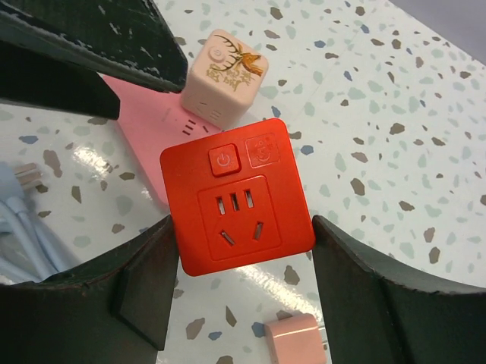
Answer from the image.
Q1. With the beige deer-printed cube located at (228,71) as the reference, is the plug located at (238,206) down or up on screen?
A1. down

Q2. Does the width of the plug fall short of 38 millimeters? (Y/N)
A2. N

Q3. Would a robot that picked up the plug and carried it to the beige deer-printed cube located at (228,71) need to move it farther from the camera or closer to the camera?
A3. farther

Q4. With the gripper camera view in mind, would the beige deer-printed cube located at (228,71) be narrower than 100 millimeters? (Y/N)
A4. Y

